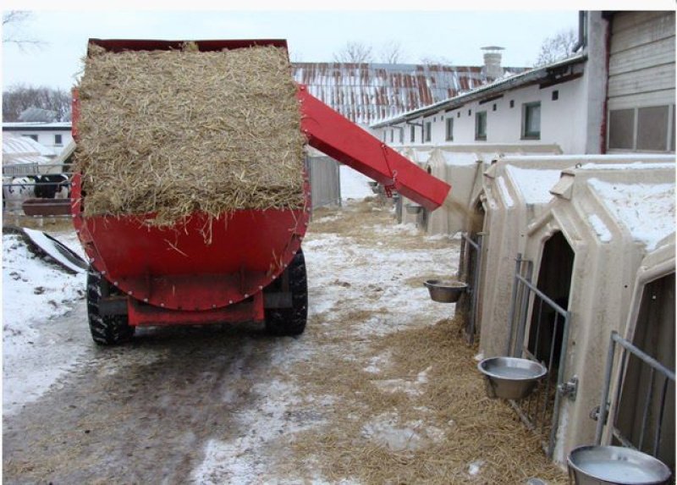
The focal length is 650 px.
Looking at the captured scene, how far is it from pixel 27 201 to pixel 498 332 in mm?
16452

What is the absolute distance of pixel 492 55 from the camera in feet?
91.9

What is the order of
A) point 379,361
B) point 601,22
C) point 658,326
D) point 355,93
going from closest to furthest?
point 658,326 → point 379,361 → point 601,22 → point 355,93

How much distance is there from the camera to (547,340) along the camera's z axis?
576cm

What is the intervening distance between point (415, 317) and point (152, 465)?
4.15 metres

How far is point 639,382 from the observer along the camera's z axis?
12.1 ft

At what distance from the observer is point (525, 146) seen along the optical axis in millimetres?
11539

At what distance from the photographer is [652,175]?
13.2ft

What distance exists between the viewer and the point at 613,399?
345 cm

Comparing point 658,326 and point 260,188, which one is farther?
point 260,188

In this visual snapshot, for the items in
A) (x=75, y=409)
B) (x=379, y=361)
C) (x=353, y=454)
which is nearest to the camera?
(x=353, y=454)

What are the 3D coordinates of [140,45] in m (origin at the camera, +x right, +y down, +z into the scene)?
(-1.83, -1.82, 5.99)

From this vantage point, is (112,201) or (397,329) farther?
(397,329)

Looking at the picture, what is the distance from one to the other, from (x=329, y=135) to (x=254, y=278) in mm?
1424

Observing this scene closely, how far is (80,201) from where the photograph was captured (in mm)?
4898

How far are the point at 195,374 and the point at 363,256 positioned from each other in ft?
20.9

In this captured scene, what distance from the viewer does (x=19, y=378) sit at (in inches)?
231

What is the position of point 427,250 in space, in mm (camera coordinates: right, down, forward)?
(1726, 147, 12570)

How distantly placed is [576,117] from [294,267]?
241 inches

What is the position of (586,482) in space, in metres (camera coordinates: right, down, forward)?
(1.11, 1.07, 2.90)

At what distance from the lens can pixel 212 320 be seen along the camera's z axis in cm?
591

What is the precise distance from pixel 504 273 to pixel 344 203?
16453mm

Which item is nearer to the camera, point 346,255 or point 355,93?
point 346,255
